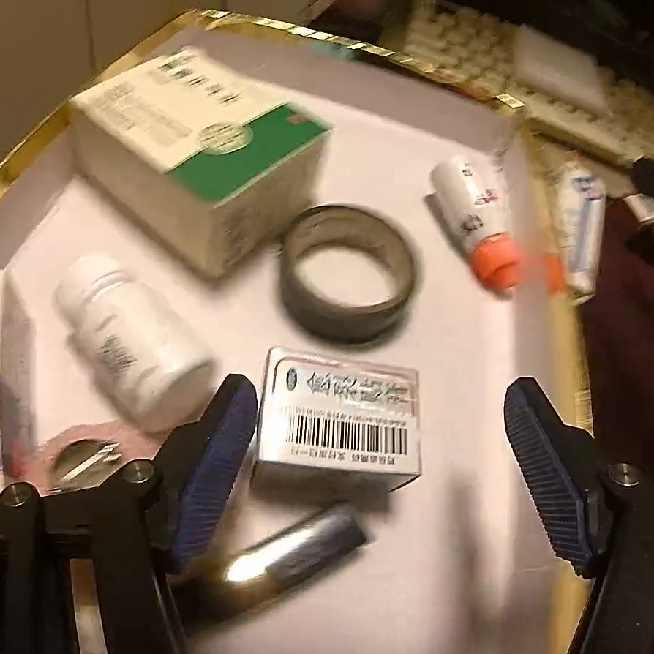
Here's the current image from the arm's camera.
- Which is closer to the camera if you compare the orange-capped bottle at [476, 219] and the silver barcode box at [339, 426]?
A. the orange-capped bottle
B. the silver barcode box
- B. the silver barcode box
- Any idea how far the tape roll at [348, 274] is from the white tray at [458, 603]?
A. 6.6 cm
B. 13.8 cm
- B. 13.8 cm
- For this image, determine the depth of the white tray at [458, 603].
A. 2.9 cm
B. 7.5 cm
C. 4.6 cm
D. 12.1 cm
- D. 12.1 cm
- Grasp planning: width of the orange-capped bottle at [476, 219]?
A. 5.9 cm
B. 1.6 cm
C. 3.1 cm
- C. 3.1 cm
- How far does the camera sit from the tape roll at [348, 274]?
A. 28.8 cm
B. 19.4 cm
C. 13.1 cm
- B. 19.4 cm
